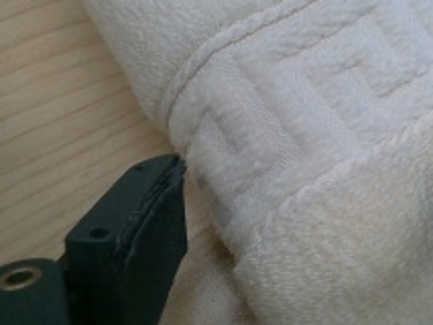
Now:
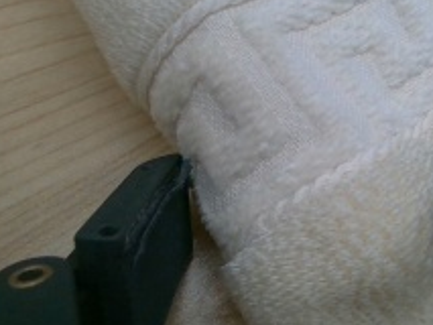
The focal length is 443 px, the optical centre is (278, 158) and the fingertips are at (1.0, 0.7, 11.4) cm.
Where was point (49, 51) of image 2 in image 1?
[92, 91]
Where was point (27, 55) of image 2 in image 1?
[73, 96]
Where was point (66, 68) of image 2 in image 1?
[106, 104]
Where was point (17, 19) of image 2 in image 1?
[64, 65]
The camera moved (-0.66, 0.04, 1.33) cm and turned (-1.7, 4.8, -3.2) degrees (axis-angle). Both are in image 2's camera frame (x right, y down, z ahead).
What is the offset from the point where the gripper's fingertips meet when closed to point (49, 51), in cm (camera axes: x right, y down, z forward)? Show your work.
In image 1: (92, 91)
Lens distortion: small
Corrected for the turn = (92, 91) rotated by (1.7, -4.8, 3.2) degrees = (50, 63)
Shift in y = 63 - 51 = 12 px
Pixels from centre = 63 - 158 = -95 px
Depth = (focal length * move down - pixels from centre * move ahead) / shift = (443 * 0.04 - (-95) * 1.33) / 12 = (17.72 - (-126.35)) / 12 = 144.07 / 12 = 12.0 cm
Right of the camera = (x - centre x) * depth / focal length = (49 - 278) * 12.0 / 443 = -6.2 cm
Down from the camera = (y - centre y) * depth / focal length = (51 - 158) * 12.0 / 443 = -2.9 cm
From the fingertips = (right, down, depth) - fingertips = (-6.2, -2.9, 12.0) - (1.0, 0.7, 11.4) = (-7.2, -3.6, 0.6) cm
Between the fingers? no
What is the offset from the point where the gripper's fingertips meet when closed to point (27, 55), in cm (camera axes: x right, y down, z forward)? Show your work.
In image 1: (73, 96)
Lens distortion: small
Corrected for the turn = (73, 96) rotated by (1.7, -4.8, 3.2) degrees = (29, 67)
Shift in y = 67 - 55 = 12 px
Pixels from centre = 67 - 158 = -91 px
Depth = (focal length * move down - pixels from centre * move ahead) / shift = (443 * 0.04 - (-91) * 1.33) / 12 = (17.72 - (-121.03)) / 12 = 138.75 / 12 = 11.6 cm
Right of the camera = (x - centre x) * depth / focal length = (27 - 278) * 11.6 / 443 = -6.6 cm
Down from the camera = (y - centre y) * depth / focal length = (55 - 158) * 11.6 / 443 = -2.7 cm
From the fingertips = (right, down, depth) - fingertips = (-6.6, -2.7, 11.6) - (1.0, 0.7, 11.4) = (-7.6, -3.4, 0.2) cm
Between the fingers? no
